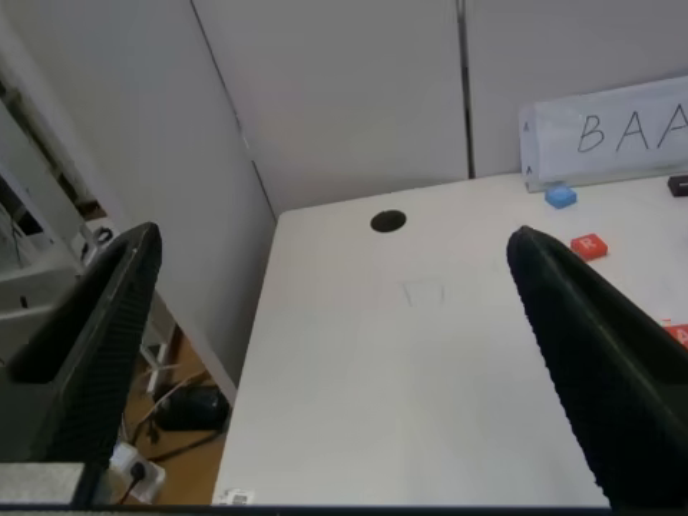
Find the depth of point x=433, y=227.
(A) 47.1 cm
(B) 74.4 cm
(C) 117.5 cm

B

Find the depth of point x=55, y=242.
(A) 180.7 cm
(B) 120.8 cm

B

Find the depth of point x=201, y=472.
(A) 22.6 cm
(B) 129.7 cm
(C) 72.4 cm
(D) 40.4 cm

B

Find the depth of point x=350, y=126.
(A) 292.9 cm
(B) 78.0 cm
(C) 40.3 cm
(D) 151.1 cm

B

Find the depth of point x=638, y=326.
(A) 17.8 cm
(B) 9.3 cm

B

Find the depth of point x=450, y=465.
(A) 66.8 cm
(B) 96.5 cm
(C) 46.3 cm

C

